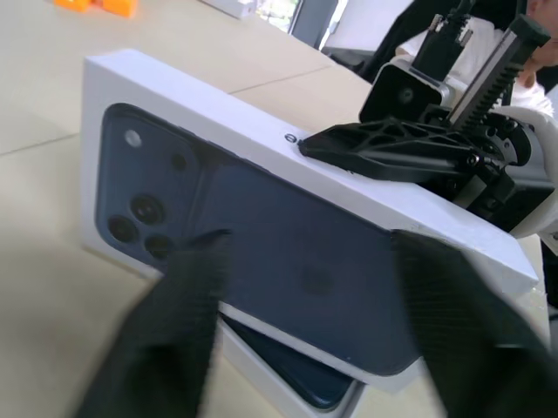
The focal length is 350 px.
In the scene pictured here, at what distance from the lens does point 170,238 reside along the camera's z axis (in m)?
0.149

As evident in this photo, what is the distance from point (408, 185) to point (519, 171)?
4.7cm

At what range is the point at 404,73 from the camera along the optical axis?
183mm

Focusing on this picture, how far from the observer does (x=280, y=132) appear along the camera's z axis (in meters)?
0.124

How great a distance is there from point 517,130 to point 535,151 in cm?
1.5

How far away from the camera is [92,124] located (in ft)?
0.416

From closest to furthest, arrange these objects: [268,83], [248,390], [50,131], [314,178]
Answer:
[314,178] < [248,390] < [50,131] < [268,83]

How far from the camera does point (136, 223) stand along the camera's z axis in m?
0.151

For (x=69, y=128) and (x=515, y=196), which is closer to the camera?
(x=515, y=196)

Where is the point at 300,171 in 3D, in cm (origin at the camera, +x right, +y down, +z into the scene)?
(0.7, -1.3, 11.5)

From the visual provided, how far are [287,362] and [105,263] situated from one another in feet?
0.344

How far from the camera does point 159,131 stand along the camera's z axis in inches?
4.75

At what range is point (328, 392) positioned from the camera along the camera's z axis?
6.45 inches

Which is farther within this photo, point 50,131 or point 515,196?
point 50,131

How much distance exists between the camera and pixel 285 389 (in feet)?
0.538

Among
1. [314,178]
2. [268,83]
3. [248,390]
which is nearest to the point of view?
[314,178]

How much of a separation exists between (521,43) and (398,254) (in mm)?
114

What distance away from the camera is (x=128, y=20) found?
397mm

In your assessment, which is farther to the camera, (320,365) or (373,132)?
(320,365)

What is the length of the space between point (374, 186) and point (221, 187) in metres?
0.054

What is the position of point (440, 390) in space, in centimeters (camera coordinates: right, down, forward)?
(3.5, 4.0, 7.5)

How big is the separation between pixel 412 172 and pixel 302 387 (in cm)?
11.0

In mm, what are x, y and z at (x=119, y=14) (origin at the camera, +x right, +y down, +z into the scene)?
(-187, -230, 397)
